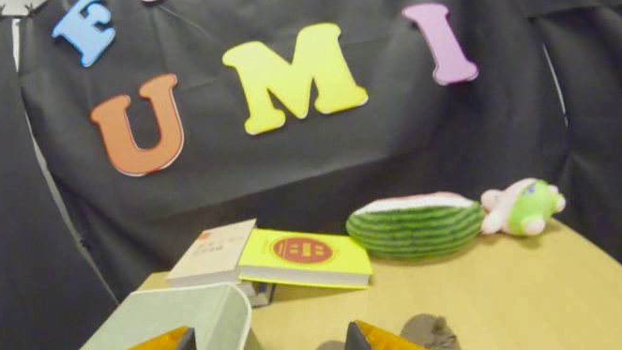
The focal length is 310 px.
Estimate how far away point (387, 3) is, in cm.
66.1
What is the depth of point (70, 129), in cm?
88.7
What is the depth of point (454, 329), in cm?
37.1
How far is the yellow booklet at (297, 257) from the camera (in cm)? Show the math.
True size ≈ 26.0 cm
Edges: (242, 253), (370, 264)
Size in pixels = √((370 − 242)² + (264 − 253)²) = 128 px
Distance from the camera = focal length × true size / size in pixels = 310 × 26.0 / 128 = 63.0 cm
